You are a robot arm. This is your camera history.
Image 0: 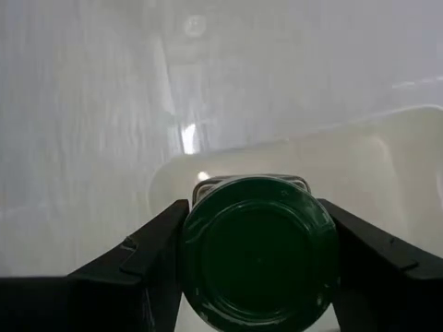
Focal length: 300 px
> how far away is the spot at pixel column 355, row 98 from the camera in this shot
About 24.9 cm.
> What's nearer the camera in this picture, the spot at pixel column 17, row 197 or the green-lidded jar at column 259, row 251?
The green-lidded jar at column 259, row 251 is nearer.
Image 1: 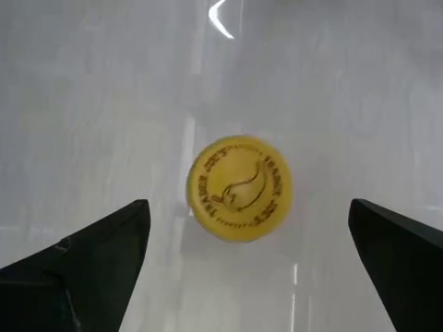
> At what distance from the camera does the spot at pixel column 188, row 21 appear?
26.7 cm.
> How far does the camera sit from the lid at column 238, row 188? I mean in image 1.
I'd say 13.1 cm.
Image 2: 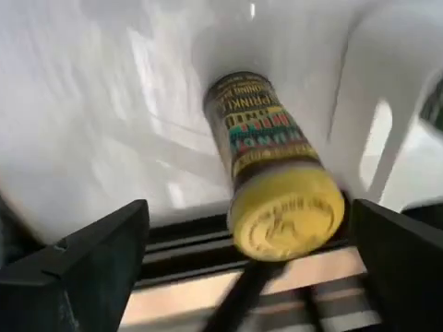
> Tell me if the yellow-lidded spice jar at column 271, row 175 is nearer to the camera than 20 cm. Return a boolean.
true
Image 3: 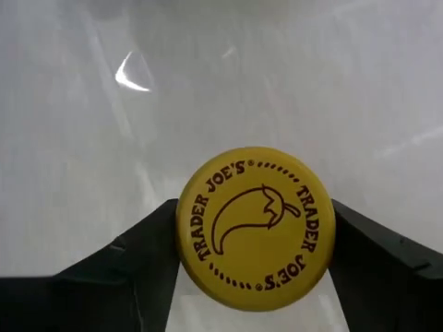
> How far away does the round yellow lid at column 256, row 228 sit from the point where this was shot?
8.7 cm.
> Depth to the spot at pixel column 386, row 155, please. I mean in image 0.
Approximately 24.7 cm.
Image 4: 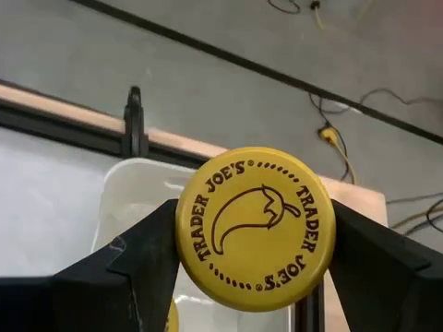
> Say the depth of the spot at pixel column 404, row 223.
That's 153.8 cm.
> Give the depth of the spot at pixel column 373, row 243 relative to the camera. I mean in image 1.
The depth is 9.2 cm.
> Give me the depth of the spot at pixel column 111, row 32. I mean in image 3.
Maybe 26.9 cm.
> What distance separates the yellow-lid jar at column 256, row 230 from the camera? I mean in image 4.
The yellow-lid jar at column 256, row 230 sits about 8.6 cm away.
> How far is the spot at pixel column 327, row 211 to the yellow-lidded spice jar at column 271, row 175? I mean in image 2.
2.8 cm or so.
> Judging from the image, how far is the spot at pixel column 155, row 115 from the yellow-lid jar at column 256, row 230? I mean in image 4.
Close to 127.8 cm.
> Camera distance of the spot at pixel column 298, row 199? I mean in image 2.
11.5 cm or so.
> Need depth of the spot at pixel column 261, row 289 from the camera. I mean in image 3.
Maybe 8.3 cm.
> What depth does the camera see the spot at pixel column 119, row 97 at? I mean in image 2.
About 19.2 cm from the camera.
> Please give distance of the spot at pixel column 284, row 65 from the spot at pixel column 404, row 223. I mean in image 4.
Best guess: 107.5 cm.
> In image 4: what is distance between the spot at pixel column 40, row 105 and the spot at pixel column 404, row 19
~301.1 cm
